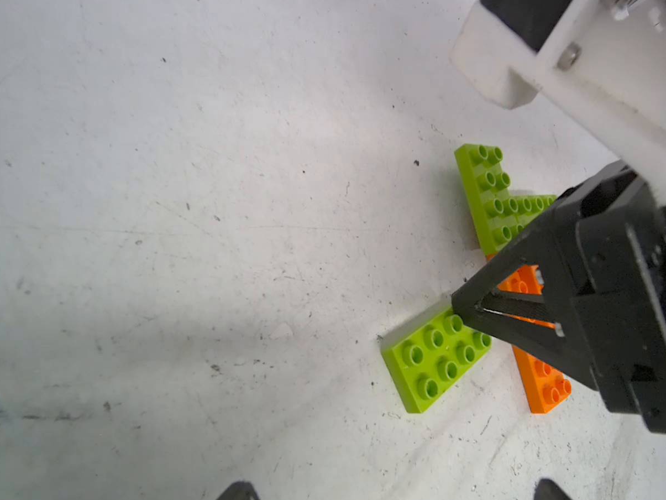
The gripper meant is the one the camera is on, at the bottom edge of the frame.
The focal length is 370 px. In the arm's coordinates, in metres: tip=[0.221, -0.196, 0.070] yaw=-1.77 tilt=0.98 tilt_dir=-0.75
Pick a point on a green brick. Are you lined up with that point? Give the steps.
Green brick: pixel (431, 357)
Going straight down, the gripper lands at: (283, 470)
Error right in the image ~ 0.068 m
Error up in the image ~ 0.042 m
Image right, in the arm's axes = (cos(yaw), sin(yaw)) = (cos(-1.77), sin(-1.77)) = (-0.198, -0.980)
Image up, in the arm's axes = (-sin(yaw), cos(yaw)) = (0.980, -0.198)
Move = error right * image right + error up * image up = 0.068 * (-0.198, -0.980) + 0.042 * (0.980, -0.198) = (0.028, -0.075) m
Target = tip + move = (0.221, -0.196) + (0.028, -0.075) = (0.249, -0.271) m
Length of the move = sqrt(0.028**2 + (-0.075)**2) = 0.080 m
Lined up (within 0.02 m)? 0.080 >= 0.02, so no
